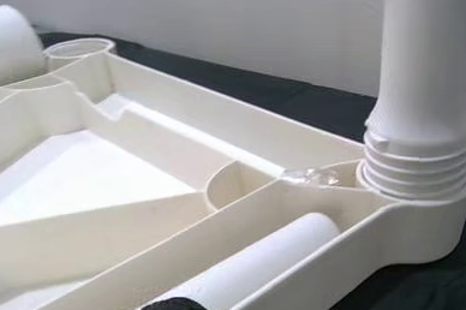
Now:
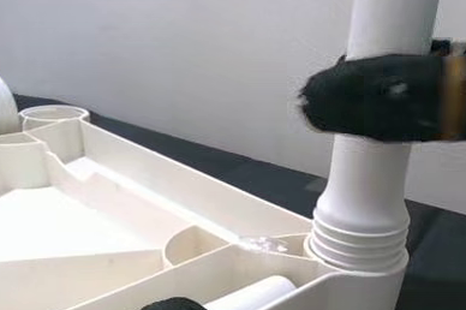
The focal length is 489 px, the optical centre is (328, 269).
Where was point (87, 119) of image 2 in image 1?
[112, 51]
